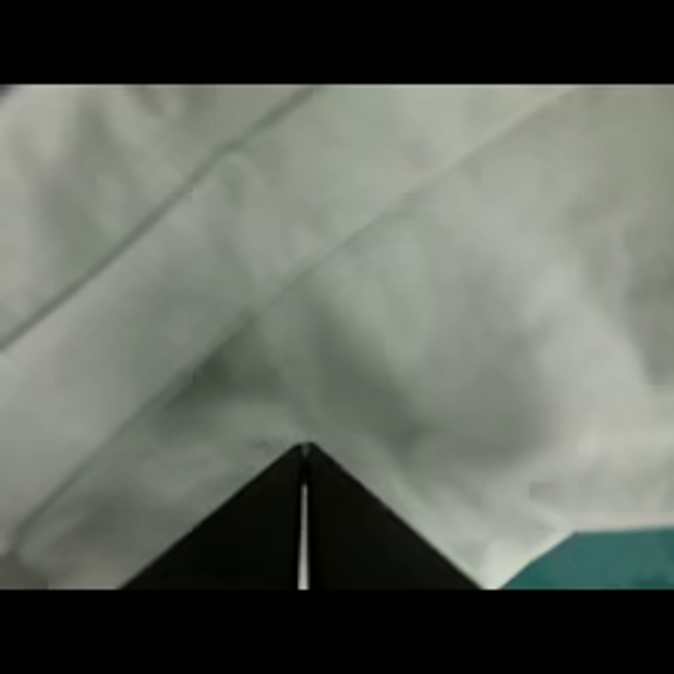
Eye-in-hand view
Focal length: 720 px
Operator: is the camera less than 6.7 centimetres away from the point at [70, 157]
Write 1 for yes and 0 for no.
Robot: 0
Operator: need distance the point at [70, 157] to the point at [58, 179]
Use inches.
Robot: 0.2
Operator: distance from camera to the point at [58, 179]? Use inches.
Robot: 6.5
